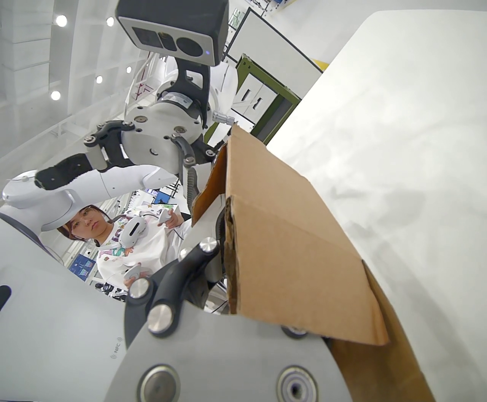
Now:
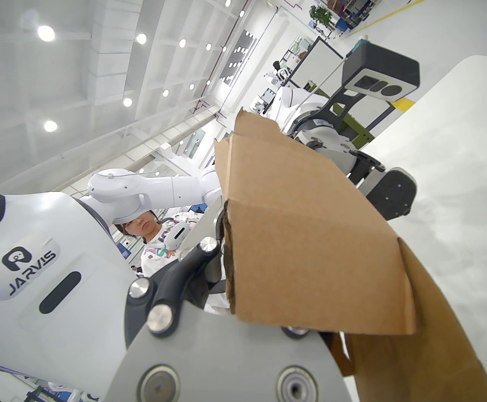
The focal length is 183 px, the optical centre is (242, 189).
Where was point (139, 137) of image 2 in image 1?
[76, 133]
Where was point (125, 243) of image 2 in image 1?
[86, 253]
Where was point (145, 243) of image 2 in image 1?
[98, 245]
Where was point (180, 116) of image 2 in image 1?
[122, 104]
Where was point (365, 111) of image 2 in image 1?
[303, 82]
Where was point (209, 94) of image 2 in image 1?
[150, 76]
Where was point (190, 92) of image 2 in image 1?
[128, 76]
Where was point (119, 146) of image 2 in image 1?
[55, 147]
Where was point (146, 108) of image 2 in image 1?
[79, 100]
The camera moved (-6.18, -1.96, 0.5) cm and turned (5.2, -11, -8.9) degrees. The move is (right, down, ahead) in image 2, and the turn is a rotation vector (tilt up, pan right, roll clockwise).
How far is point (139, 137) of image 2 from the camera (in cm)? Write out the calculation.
Same point in image 1: (76, 133)
Lens distortion: too large to triangulate
Estimated depth ≈ 523.2 cm
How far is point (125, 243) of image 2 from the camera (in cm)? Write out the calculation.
Same point in image 1: (86, 253)
Lens distortion: too large to triangulate
Estimated depth ≈ 462.4 cm
